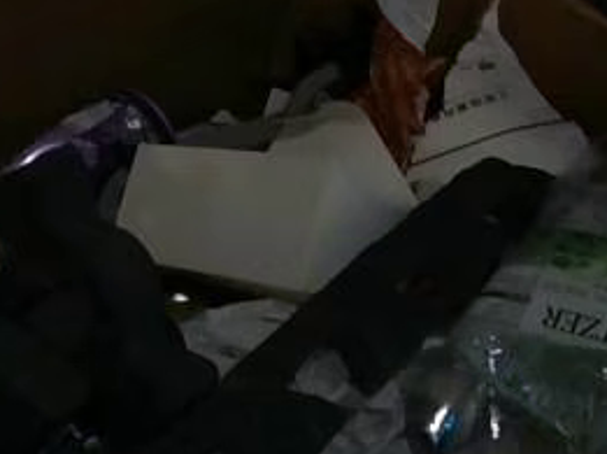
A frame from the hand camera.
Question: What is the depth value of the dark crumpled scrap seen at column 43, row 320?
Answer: ~26 cm.

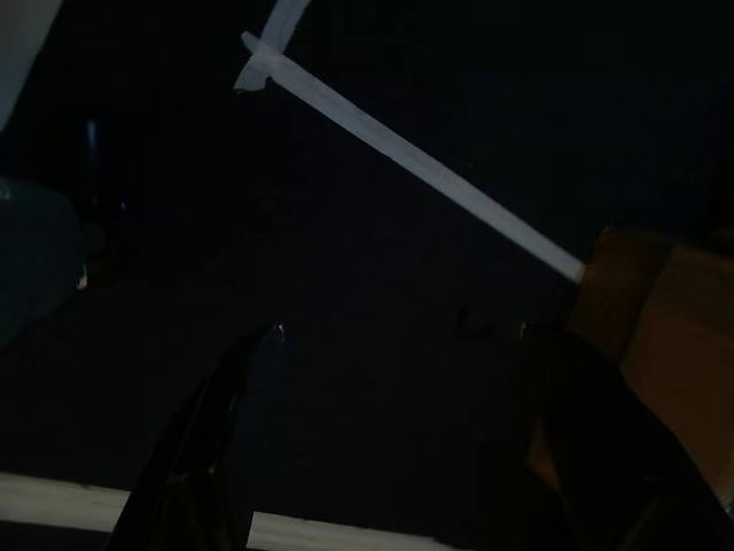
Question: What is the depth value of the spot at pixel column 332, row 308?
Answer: ~57 cm.

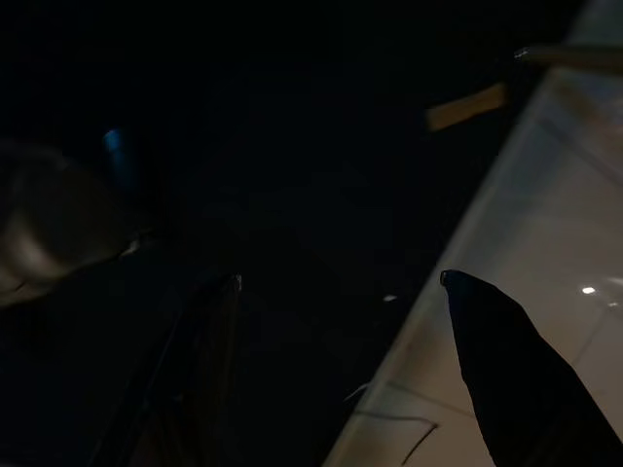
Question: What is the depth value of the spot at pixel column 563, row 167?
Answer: ~78 cm.

